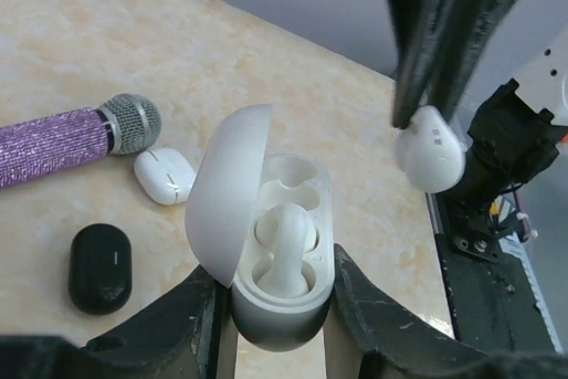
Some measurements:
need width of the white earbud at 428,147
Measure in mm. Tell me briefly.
About 17 mm, judging by the image.
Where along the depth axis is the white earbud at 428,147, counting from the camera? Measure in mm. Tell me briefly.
128 mm or so.
